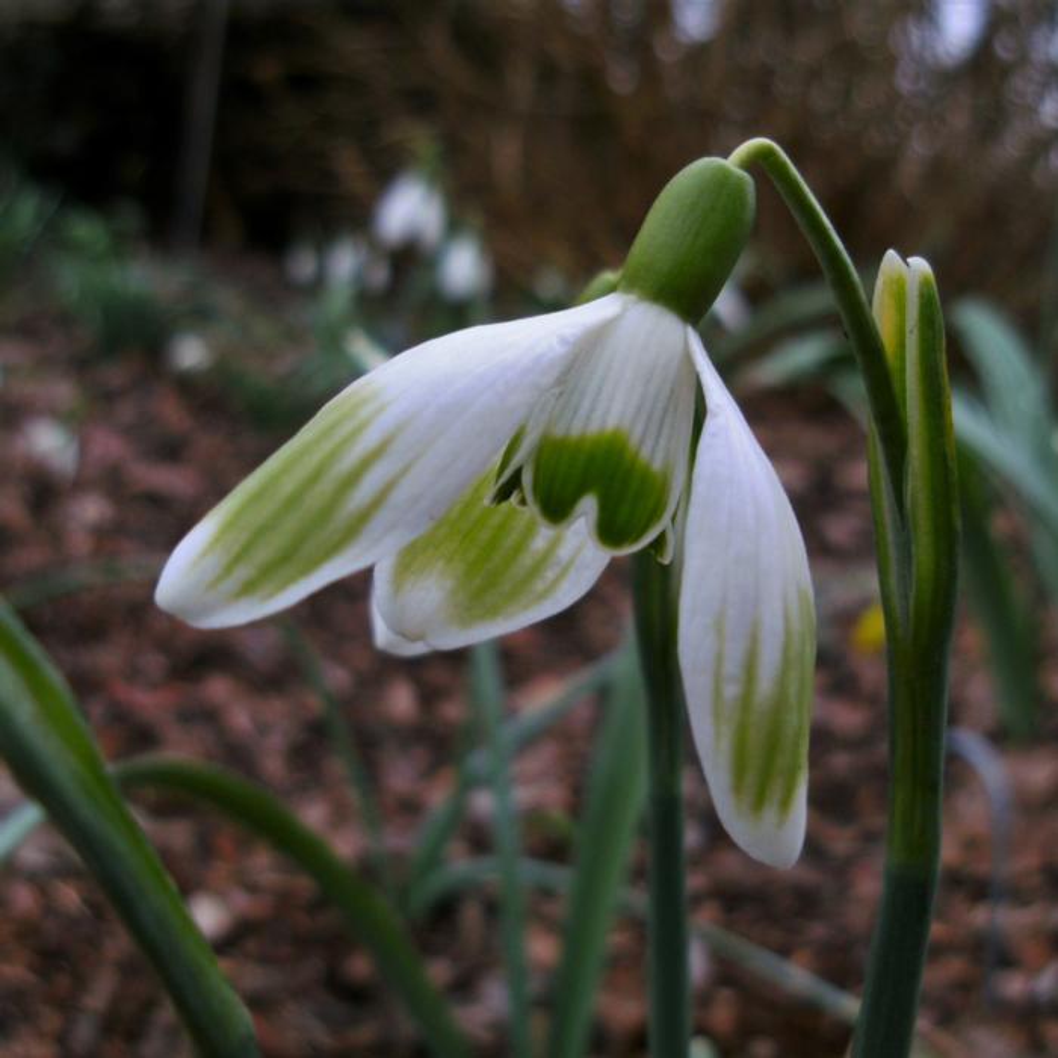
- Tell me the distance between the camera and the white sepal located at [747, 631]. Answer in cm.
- 8.7 centimetres
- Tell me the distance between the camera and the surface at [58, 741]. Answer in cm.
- 10.5 centimetres
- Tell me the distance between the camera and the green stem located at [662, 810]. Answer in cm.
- 10.7 centimetres
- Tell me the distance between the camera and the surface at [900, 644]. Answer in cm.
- 9.5 centimetres
